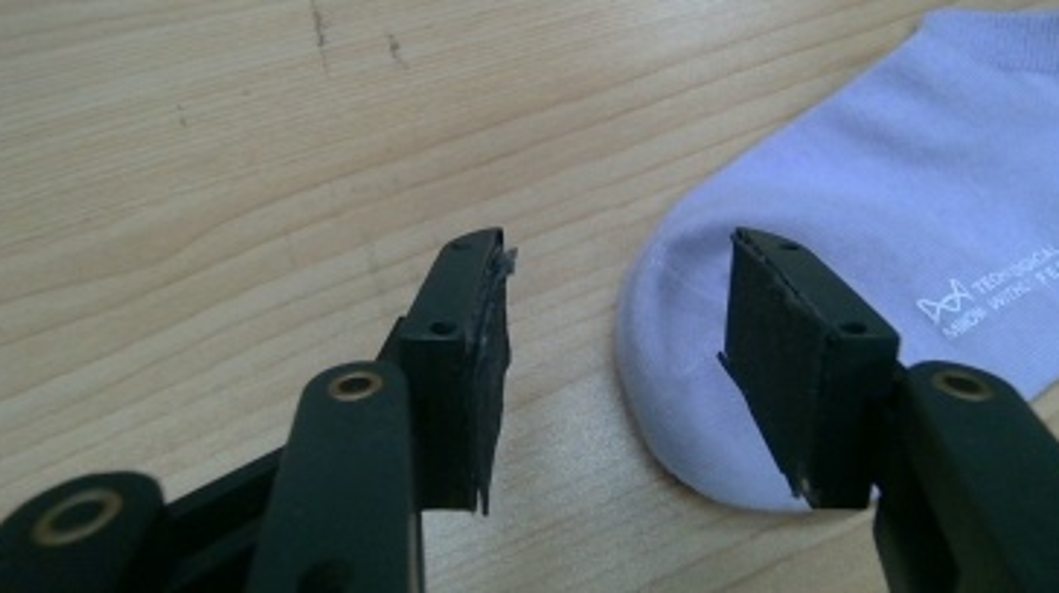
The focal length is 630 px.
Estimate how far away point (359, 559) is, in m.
0.05
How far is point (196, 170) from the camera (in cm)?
17.0
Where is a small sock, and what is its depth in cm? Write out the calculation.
Location: (967, 178)
Opposite edges: (817, 109), (1031, 396)
Size in the image = sqrt((1031 - 817)^2 + (396 - 109)^2) = 358 px
Physical size: about 8.3 cm
Distance from the camera = focal length * physical size / size in the image = 630 * 8.3 / 358 = 14.6 cm
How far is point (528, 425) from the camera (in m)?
0.13
